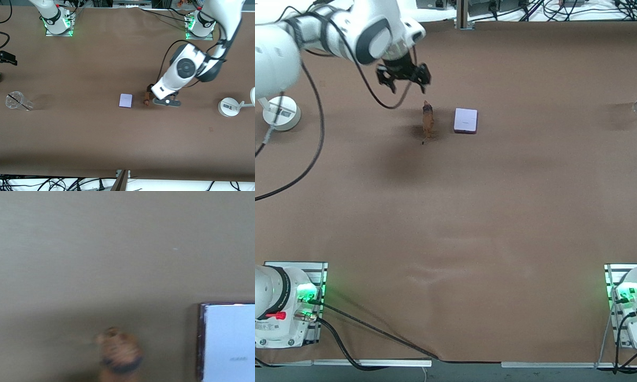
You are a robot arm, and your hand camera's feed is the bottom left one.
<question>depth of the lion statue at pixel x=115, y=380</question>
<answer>roughly 28.0 cm</answer>
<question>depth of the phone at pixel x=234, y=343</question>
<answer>roughly 32.1 cm</answer>
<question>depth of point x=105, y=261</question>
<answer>roughly 30.4 cm</answer>
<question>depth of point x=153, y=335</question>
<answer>roughly 31.9 cm</answer>
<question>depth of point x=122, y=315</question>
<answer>roughly 31.1 cm</answer>
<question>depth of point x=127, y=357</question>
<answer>roughly 28.0 cm</answer>
